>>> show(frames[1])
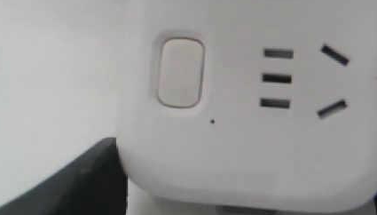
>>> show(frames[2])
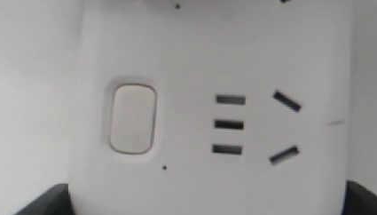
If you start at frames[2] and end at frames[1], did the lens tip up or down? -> down
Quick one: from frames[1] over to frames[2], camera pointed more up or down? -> up
